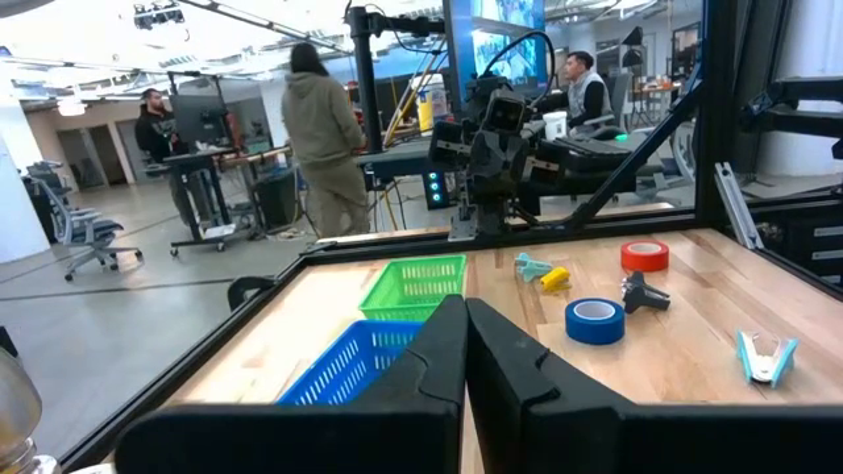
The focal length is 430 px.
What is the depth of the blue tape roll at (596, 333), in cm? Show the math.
Actual span: about 4.6 cm
Edges: (567, 321), (623, 321)
Apparent span = 623 - 567 = 56 px
Distance from the camera = focal length * actual span / apparent span = 430 * 4.6 / 56 = 35.3 cm
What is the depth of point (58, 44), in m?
3.594
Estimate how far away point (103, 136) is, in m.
4.181
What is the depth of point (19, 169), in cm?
371.3
